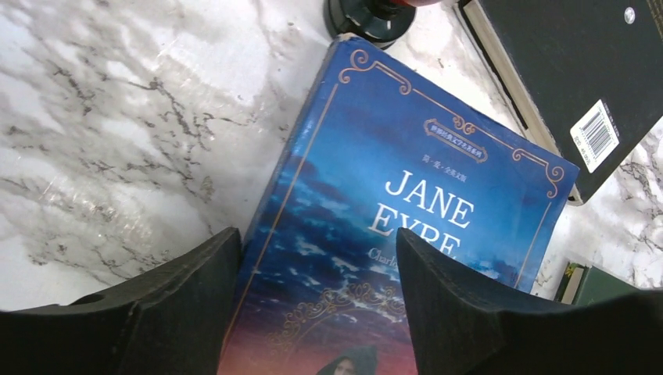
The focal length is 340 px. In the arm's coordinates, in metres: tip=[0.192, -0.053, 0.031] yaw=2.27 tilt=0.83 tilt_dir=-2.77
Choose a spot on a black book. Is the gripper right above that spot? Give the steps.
Black book: at (571, 51)
Spot straight below the gripper: (318, 234)
Offset right in the image: about 0.158 m
Offset up in the image: about 0.097 m
Image right, in the arm's axes = (cos(yaw), sin(yaw)) = (cos(2.27), sin(2.27)) = (-0.644, 0.765)
Image up, in the arm's axes = (-sin(yaw), cos(yaw)) = (-0.765, -0.644)
Move = offset right * image right + offset up * image up = 0.158 * (-0.644, 0.765) + 0.097 * (-0.765, -0.644) = (-0.176, 0.058) m
Goal = tip + move = (0.192, -0.053) + (-0.176, 0.058) = (0.016, 0.005) m
Length of the move = sqrt((-0.176)^2 + 0.058^2) = 0.185 m
Lined up (within 0.02 m)? 0.185 >= 0.02, so no
